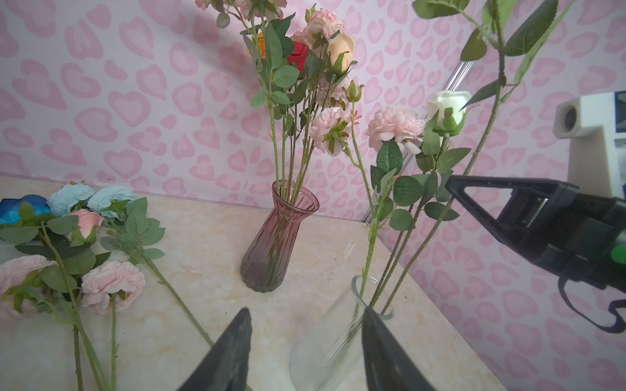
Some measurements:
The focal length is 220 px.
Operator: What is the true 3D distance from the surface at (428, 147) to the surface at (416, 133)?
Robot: 3 cm
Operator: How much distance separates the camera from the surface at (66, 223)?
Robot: 37 cm
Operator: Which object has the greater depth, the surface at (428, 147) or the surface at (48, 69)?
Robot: the surface at (48, 69)
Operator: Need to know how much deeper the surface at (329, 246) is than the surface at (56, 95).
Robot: 29 cm
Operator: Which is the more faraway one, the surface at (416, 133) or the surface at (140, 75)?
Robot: the surface at (140, 75)
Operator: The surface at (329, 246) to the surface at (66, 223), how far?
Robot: 61 cm
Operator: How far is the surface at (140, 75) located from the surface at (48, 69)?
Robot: 14 cm
